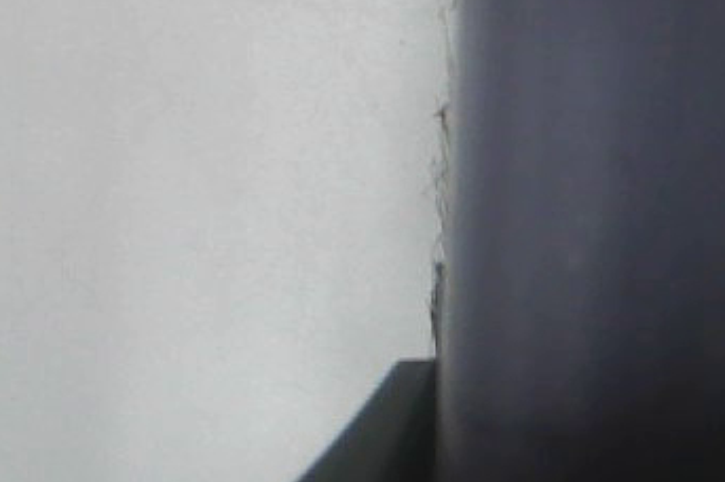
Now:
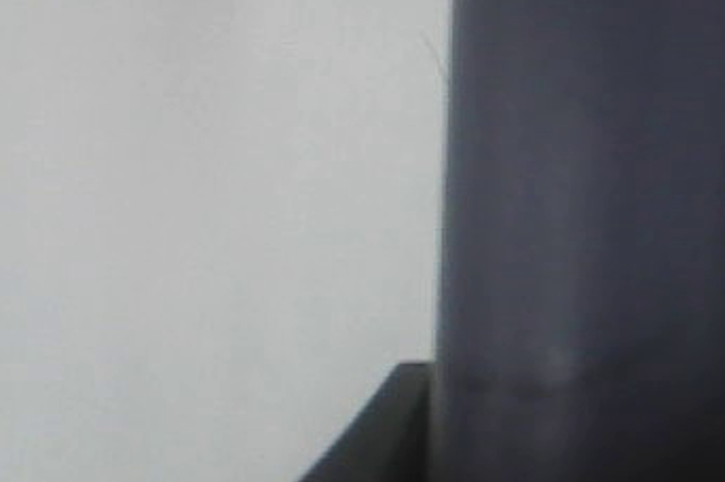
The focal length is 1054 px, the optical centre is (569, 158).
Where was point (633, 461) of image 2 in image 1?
moved
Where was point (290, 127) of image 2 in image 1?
out of view
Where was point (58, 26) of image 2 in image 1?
out of view
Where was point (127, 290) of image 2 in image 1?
out of view
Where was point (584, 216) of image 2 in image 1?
moved
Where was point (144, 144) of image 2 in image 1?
out of view
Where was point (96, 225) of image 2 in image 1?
out of view
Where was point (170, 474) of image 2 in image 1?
out of view
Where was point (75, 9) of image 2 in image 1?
out of view
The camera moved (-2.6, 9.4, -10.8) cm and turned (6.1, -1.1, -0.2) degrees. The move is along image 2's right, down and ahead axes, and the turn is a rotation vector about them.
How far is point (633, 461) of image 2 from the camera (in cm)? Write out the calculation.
Match in image 1: it moved, so can't triangulate
Depth ~ 8.3 cm
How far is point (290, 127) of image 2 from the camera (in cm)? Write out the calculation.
Match in image 1: out of view, so can't triangulate
Depth ~ 30.9 cm
